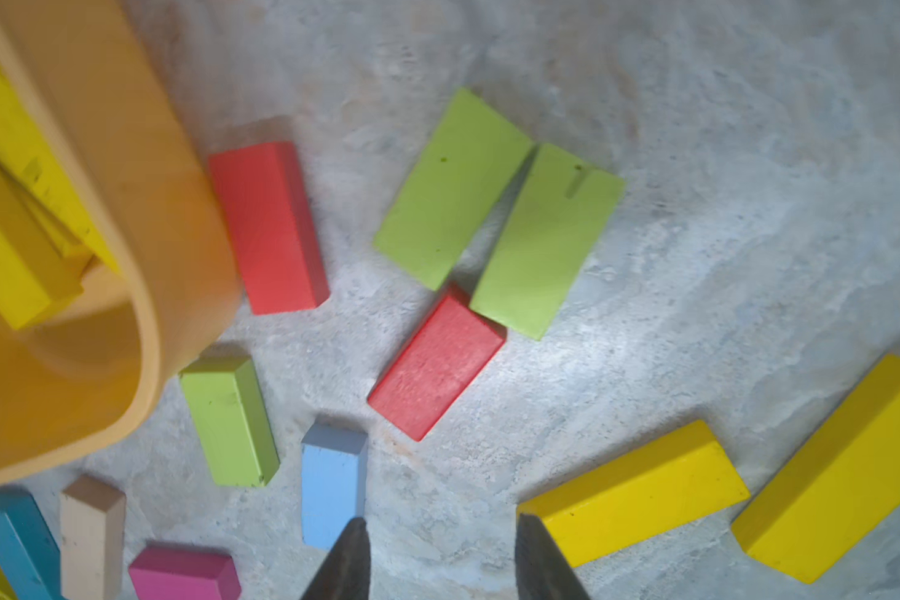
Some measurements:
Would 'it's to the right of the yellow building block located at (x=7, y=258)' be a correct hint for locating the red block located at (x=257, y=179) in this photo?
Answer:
yes
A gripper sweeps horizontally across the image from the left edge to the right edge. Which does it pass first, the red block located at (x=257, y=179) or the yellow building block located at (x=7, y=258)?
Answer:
the yellow building block
